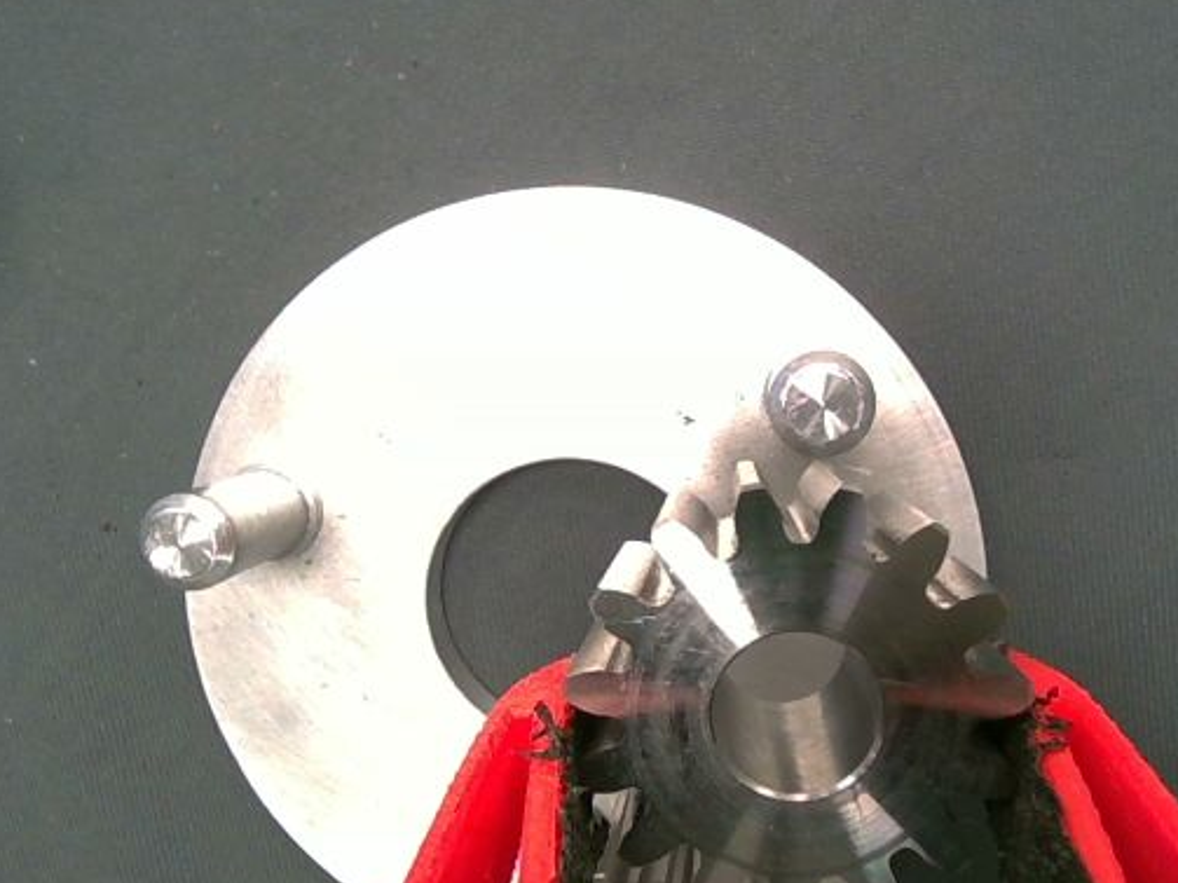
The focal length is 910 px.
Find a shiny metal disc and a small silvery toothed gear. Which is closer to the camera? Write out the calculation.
Shiny metal disc: pixel (514, 329), depth ~ 14.5 cm
Small silvery toothed gear: pixel (741, 642), depth ~ 7.8 cm
Compare the depths: 7.8 < 14.5
Closer: small silvery toothed gear
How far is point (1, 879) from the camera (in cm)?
17.4
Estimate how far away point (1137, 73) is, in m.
0.144
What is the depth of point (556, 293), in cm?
14.4
